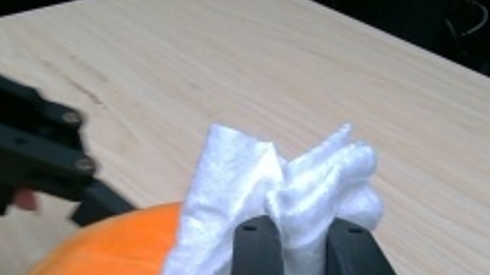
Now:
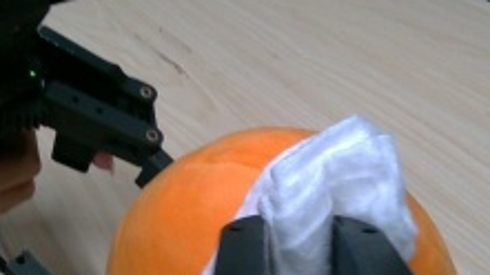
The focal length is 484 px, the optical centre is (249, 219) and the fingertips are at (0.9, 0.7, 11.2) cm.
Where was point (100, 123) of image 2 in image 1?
[22, 155]
